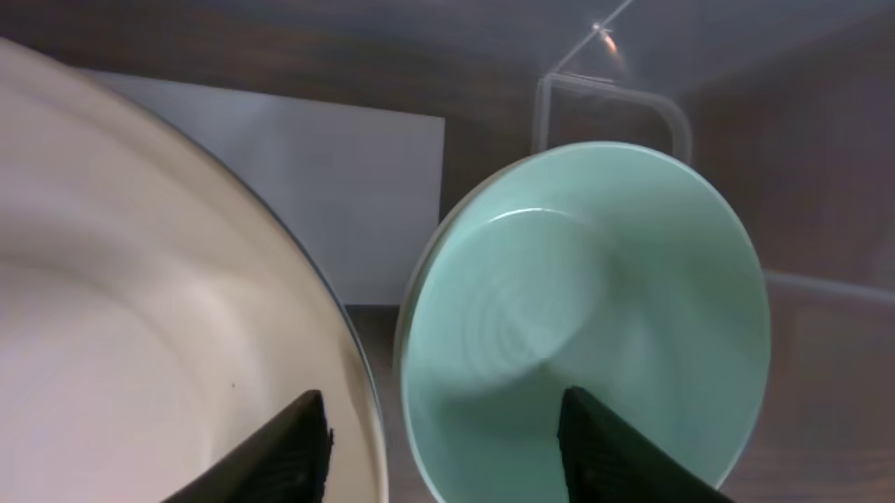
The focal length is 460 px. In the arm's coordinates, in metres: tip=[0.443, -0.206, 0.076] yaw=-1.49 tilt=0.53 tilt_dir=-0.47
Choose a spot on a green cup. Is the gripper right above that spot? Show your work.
Green cup: pixel (589, 285)
Where the gripper would land: (384, 339)
Gap right in the picture ≈ 0.081 m
Gap up in the picture ≈ 0.020 m
Picture right, in the arm's axes = (cos(yaw), sin(yaw)) = (cos(-1.49), sin(-1.49)) = (0.081, -0.997)
Picture up, in the arm's axes = (-sin(yaw), cos(yaw)) = (0.997, 0.081)
Move = gap right * picture right + gap up * picture up = 0.081 * (0.081, -0.997) + 0.020 * (0.997, 0.081) = (0.027, -0.079) m
Target = tip + move = (0.443, -0.206) + (0.027, -0.079) = (0.470, -0.285) m
Distance to move = sqrt(0.027^2 + (-0.079)^2) = 0.083 m
Lined up (within 0.02 m)? 0.083 >= 0.02, so no
